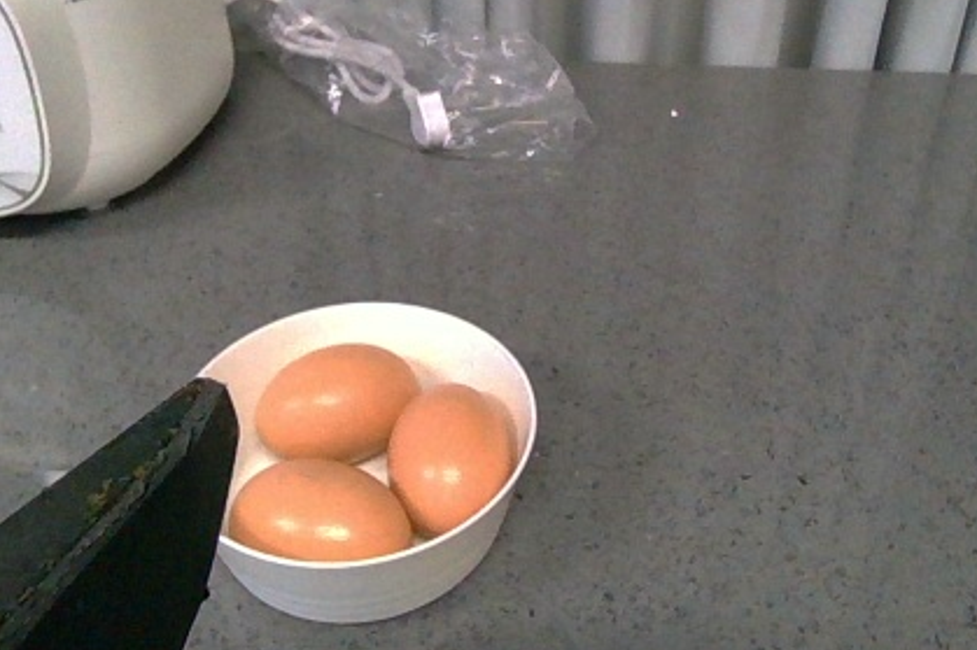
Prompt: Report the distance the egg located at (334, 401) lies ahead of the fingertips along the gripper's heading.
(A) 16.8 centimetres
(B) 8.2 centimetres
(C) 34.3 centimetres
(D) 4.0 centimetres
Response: (A) 16.8 centimetres

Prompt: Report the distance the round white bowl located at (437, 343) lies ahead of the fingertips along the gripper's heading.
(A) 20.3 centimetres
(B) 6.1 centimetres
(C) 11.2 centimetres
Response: (A) 20.3 centimetres

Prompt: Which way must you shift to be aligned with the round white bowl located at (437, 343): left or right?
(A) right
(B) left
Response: (B) left

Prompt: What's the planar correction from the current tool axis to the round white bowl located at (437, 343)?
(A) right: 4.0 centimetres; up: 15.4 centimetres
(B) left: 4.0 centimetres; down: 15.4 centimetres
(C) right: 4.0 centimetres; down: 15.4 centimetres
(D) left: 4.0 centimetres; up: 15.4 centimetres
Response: (B) left: 4.0 centimetres; down: 15.4 centimetres

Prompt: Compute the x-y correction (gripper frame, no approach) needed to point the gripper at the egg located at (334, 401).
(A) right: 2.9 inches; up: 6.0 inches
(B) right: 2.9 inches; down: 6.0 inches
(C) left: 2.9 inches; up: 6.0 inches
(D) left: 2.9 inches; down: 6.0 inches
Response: (D) left: 2.9 inches; down: 6.0 inches

